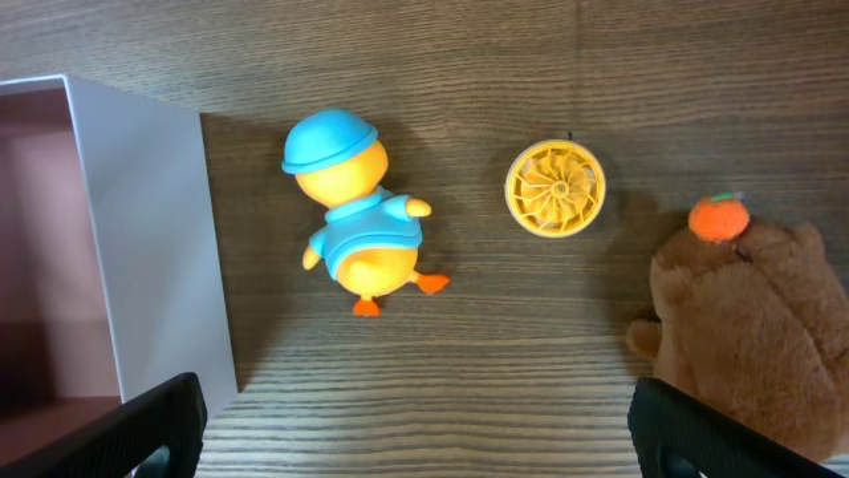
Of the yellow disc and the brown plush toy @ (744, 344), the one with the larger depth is the yellow disc.
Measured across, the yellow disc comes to 52 millimetres.
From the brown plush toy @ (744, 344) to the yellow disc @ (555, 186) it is 106 millimetres.
